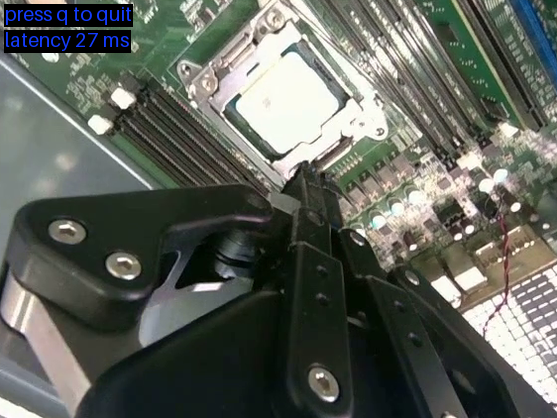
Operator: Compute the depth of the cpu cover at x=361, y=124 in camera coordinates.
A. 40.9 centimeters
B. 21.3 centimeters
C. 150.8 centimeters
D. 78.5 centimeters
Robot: B
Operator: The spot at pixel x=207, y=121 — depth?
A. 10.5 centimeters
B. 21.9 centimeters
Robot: B
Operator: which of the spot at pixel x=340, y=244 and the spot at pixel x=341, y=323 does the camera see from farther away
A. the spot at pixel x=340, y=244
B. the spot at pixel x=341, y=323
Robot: A
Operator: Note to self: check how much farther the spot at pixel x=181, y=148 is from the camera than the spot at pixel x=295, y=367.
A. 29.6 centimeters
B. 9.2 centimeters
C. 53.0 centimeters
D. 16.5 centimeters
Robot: D
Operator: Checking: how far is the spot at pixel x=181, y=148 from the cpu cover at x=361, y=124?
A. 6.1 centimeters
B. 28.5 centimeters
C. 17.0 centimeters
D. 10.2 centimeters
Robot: D
